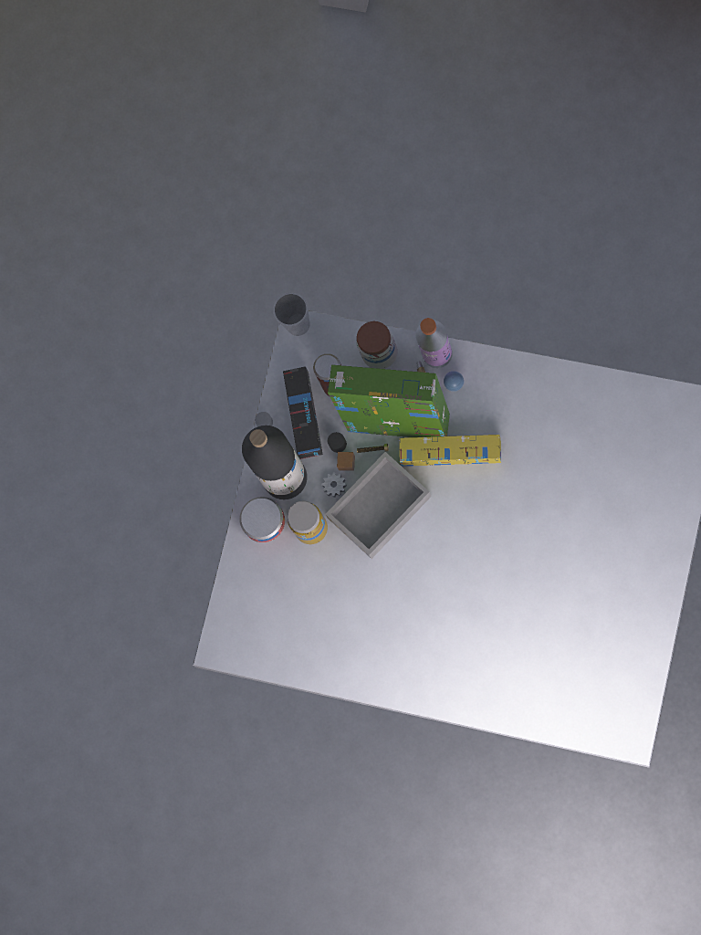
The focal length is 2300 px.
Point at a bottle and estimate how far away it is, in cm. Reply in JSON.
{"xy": [274, 462], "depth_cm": 425.8}
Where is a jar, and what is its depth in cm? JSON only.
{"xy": [376, 345], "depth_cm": 443.4}
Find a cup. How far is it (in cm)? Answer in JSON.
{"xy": [292, 313], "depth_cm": 457.3}
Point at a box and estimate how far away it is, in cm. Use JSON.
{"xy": [389, 402], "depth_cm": 425.0}
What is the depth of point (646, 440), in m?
4.43
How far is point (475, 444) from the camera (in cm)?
443.2
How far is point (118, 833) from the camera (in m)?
5.32
